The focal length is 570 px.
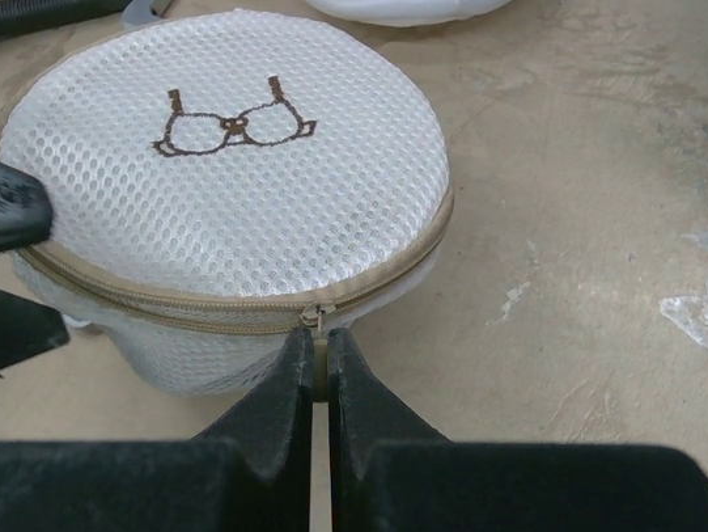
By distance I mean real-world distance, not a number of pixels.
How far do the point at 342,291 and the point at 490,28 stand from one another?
0.257 metres

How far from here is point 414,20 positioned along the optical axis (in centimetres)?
31.7

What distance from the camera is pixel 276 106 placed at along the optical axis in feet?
0.647

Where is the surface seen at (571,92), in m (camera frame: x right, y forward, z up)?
(0.119, 0.319, 0.095)

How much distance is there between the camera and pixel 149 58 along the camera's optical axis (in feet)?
0.697

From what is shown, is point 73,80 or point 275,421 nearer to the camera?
point 275,421

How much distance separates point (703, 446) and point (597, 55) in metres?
0.209

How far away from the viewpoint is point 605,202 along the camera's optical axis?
29.3 cm

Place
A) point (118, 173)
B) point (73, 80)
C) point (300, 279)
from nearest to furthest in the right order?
point (300, 279) < point (118, 173) < point (73, 80)

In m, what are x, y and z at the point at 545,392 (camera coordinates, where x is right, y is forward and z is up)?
(0.088, 0.266, -0.059)

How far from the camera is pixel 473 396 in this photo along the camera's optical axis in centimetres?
27.2

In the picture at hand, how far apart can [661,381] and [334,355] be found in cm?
19.9

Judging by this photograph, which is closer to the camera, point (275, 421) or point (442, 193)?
point (275, 421)

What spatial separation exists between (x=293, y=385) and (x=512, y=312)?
20.2 centimetres

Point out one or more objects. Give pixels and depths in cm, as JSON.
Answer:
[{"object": "beige desk", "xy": [573, 220], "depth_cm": 29.3}]

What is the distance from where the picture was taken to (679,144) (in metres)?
0.295

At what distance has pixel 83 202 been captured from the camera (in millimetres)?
166

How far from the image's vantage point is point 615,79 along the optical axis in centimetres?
31.6
